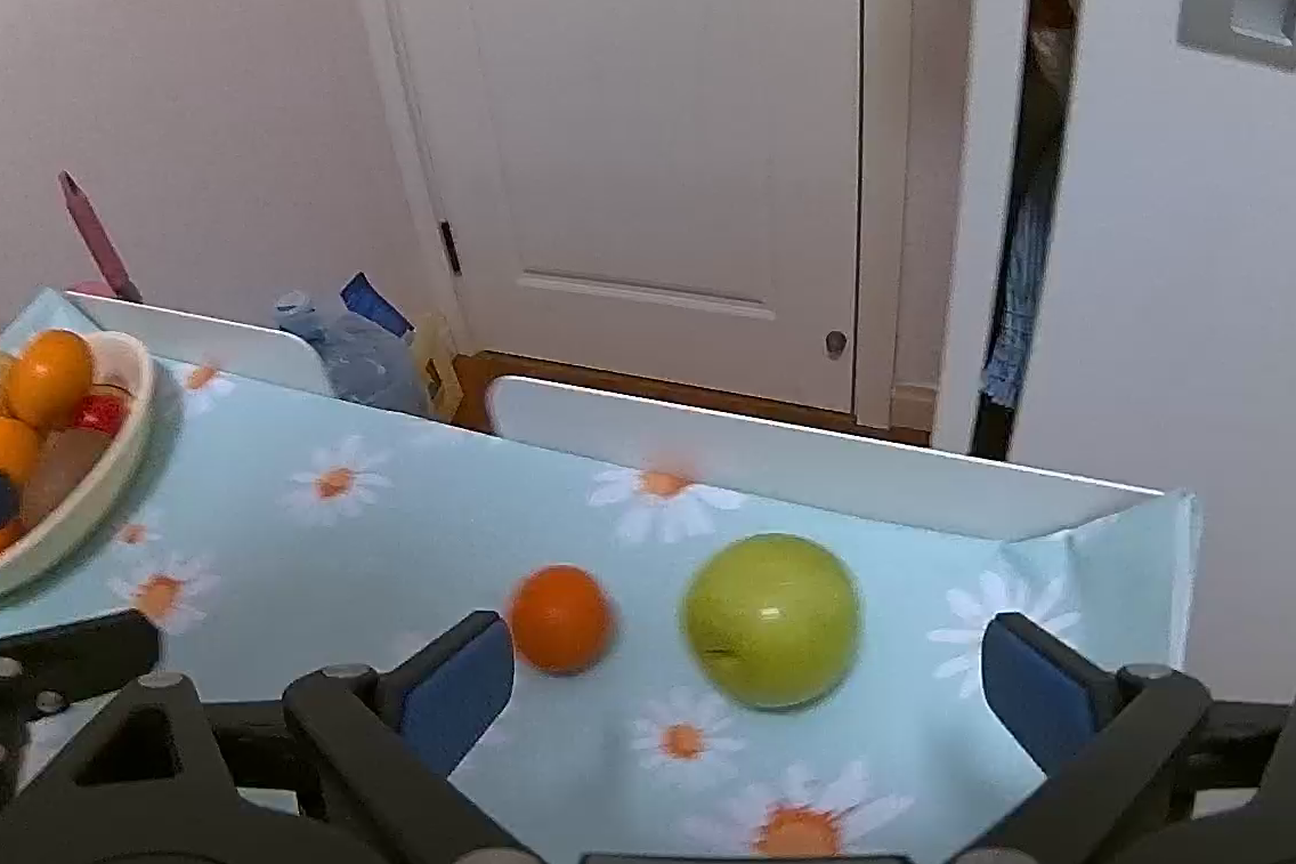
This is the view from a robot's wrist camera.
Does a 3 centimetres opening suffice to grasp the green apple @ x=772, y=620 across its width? no
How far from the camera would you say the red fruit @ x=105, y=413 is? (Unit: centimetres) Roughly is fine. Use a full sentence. From the viewpoint of this photo, the red fruit @ x=105, y=413 is 37 centimetres away.
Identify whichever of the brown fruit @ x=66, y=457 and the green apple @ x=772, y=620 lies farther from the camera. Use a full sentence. Looking at the brown fruit @ x=66, y=457 and the green apple @ x=772, y=620, the one further back is the brown fruit.
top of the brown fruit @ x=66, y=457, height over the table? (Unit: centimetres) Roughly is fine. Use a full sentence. Measured up from the table, the highest point of the brown fruit @ x=66, y=457 is at 4 centimetres.
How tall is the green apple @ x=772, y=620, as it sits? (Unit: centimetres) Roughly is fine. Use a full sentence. In this pose, the height of the green apple @ x=772, y=620 is 5 centimetres.
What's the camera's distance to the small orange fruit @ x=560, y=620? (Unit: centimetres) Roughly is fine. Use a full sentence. From where the picture was taken, the small orange fruit @ x=560, y=620 is about 27 centimetres away.
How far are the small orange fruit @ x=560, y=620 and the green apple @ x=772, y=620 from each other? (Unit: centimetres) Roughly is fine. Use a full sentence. The actual distance between the small orange fruit @ x=560, y=620 and the green apple @ x=772, y=620 is close to 7 centimetres.
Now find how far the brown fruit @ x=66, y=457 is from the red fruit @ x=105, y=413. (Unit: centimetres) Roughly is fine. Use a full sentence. distance from the red fruit @ x=105, y=413 to the brown fruit @ x=66, y=457 is roughly 6 centimetres
